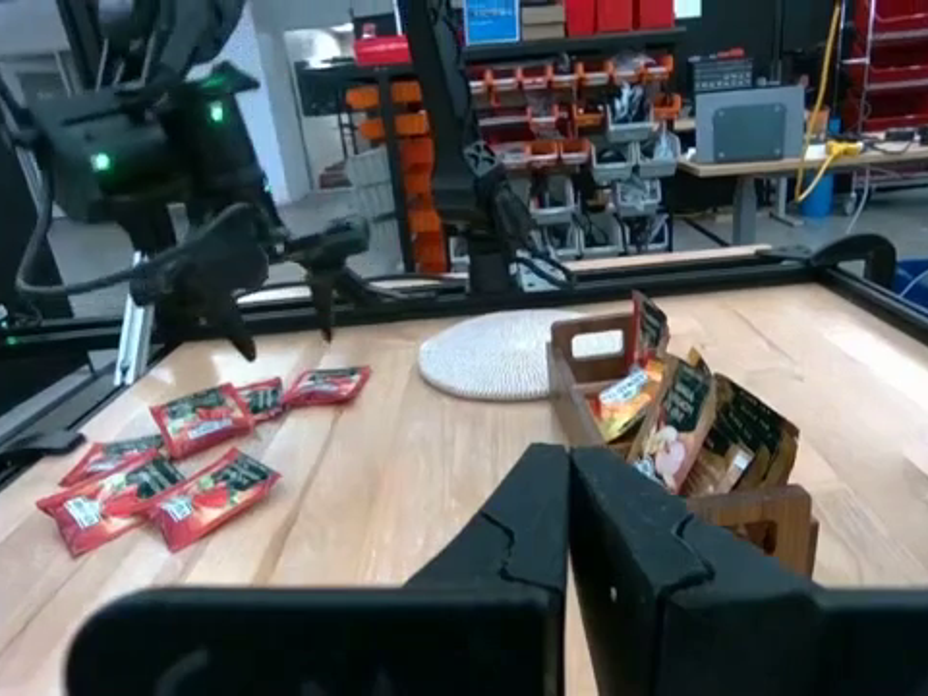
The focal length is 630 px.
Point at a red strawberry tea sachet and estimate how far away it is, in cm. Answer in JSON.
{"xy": [321, 387], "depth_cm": 54.5}
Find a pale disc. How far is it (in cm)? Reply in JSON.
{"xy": [486, 356], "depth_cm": 58.4}
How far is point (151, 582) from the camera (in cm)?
33.7
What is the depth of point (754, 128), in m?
2.016
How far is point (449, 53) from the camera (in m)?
0.589
